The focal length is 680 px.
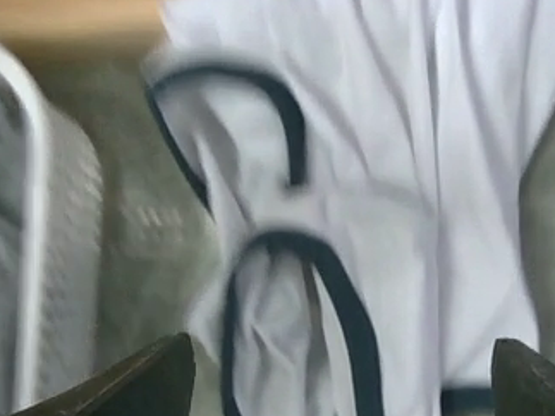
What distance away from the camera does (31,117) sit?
0.387 m

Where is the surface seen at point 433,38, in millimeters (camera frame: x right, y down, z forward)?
(80, -86, 345)

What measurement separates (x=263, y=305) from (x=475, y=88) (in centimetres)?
16.3

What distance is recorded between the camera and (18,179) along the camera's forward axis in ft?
1.463

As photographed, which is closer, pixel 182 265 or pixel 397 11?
pixel 397 11

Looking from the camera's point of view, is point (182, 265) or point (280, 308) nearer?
point (280, 308)

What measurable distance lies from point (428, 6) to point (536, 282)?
0.157 metres

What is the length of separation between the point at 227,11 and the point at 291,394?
21.4cm

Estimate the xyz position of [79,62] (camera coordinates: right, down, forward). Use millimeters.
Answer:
(-129, -95, 477)

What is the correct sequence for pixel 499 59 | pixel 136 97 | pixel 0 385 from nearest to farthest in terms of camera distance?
1. pixel 499 59
2. pixel 0 385
3. pixel 136 97

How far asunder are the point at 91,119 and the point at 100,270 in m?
0.103

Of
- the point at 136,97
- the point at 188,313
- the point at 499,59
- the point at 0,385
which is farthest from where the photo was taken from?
the point at 136,97

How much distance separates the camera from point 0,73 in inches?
15.80

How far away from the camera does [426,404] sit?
1.099ft

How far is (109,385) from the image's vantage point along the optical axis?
0.111 m

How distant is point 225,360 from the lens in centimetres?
38.6

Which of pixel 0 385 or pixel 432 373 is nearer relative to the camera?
pixel 432 373

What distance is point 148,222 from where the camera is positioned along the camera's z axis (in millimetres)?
454

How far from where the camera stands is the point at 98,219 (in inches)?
17.87

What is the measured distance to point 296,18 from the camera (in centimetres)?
37.1

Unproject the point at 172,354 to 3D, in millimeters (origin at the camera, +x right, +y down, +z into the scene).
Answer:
(-21, 29, 136)

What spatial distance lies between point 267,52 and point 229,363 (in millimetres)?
175

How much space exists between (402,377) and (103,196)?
0.240 m
